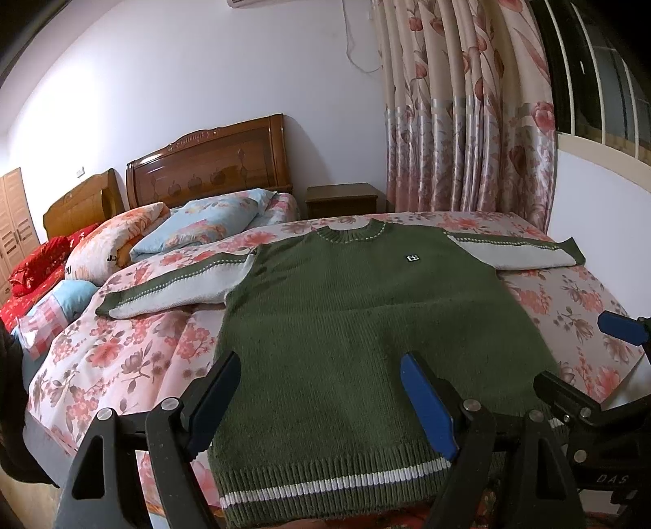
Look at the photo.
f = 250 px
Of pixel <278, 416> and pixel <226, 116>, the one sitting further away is pixel <226, 116>.
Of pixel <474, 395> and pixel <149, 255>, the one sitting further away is pixel <149, 255>.
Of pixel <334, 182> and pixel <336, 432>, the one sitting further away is pixel <334, 182>.
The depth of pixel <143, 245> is 93.1 cm.
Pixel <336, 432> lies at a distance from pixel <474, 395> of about 13.9 cm.
